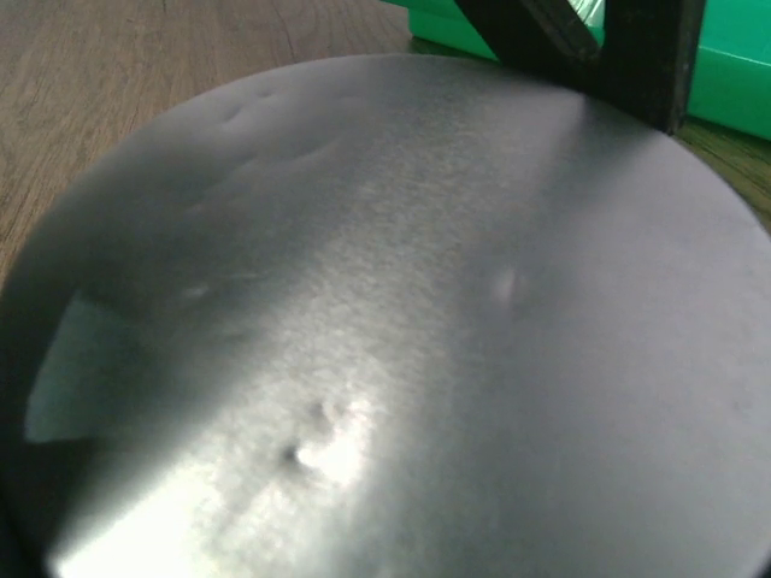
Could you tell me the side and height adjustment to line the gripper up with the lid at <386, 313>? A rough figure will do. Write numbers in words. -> Left by zero centimetres, up by five centimetres.
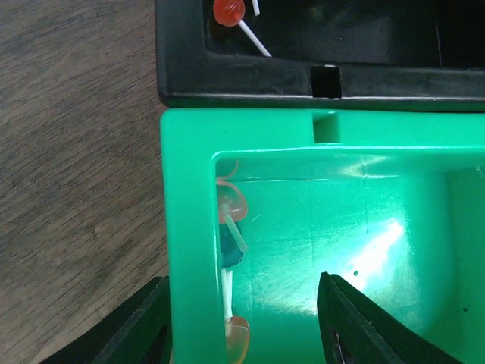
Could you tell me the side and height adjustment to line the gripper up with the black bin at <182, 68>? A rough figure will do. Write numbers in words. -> Left by one centimetre, up by seven centimetres.
